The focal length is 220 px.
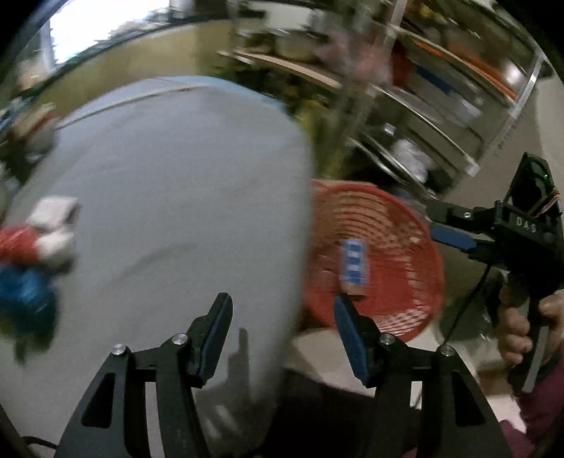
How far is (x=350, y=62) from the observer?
0.37 meters

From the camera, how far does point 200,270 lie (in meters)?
0.18

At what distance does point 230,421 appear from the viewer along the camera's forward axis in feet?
0.40

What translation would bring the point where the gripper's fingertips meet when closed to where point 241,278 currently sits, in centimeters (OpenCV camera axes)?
(-3.4, -0.3, 5.2)

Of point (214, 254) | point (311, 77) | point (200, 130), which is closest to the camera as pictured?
point (214, 254)

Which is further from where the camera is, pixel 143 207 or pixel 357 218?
pixel 357 218

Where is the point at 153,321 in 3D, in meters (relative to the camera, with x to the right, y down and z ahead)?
(-0.109, 0.069, 0.154)

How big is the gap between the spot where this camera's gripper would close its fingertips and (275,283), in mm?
53

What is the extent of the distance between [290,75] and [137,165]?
2.827ft

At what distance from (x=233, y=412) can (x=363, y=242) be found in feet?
1.13

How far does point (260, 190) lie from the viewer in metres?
0.23

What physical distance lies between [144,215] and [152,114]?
0.838 feet

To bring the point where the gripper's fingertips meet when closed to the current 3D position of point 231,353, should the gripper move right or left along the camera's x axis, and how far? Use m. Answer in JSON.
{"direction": "left", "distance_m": 0.039}

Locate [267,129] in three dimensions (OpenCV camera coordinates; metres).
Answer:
(-0.021, -0.164, 0.287)

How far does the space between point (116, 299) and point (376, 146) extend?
0.64m

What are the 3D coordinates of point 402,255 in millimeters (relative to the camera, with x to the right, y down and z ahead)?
(225, 26, 356)

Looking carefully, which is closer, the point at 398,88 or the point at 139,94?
the point at 139,94

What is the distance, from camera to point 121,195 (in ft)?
0.69

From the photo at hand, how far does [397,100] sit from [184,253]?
0.56 meters

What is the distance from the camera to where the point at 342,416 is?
0.19 metres

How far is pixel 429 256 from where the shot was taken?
0.32 meters

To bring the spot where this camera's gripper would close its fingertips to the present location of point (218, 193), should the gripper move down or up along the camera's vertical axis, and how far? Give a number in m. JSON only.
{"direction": "up", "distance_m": 0.087}

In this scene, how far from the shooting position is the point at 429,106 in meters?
0.44

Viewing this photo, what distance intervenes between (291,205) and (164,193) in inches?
5.74

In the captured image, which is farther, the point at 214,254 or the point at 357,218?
the point at 357,218

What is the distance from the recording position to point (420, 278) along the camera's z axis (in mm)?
320

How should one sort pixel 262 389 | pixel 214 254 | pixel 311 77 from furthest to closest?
pixel 311 77 > pixel 214 254 > pixel 262 389
